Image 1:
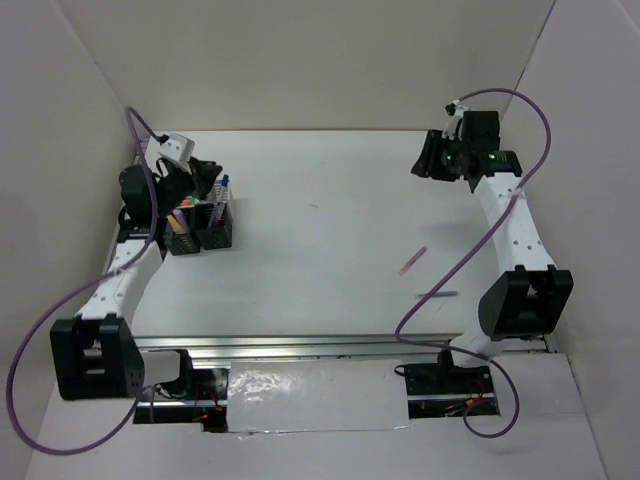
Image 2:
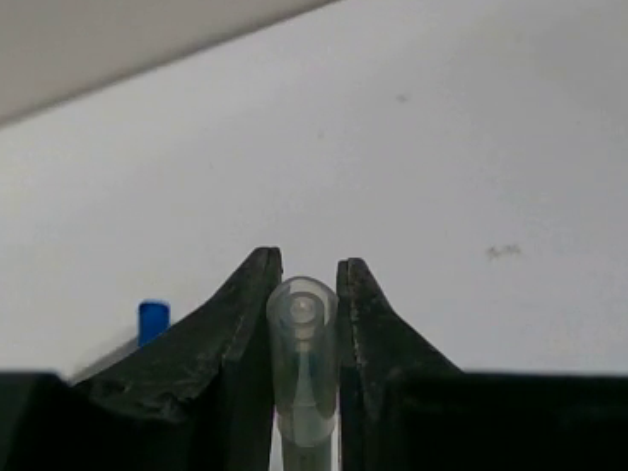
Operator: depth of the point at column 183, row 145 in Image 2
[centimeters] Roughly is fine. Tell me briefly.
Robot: Approximately 55 cm.
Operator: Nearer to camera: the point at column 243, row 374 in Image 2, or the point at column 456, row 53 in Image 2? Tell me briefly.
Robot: The point at column 243, row 374 in Image 2 is closest.
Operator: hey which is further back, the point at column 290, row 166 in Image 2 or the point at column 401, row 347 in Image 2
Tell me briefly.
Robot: The point at column 290, row 166 in Image 2 is more distant.
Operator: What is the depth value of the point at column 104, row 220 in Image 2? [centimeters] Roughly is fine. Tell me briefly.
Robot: Roughly 51 cm from the viewpoint.
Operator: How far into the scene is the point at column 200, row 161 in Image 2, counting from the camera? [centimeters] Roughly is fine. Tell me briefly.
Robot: Around 54 cm.
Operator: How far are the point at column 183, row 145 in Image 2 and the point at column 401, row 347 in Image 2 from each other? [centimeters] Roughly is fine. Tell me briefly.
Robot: I get 48 cm.
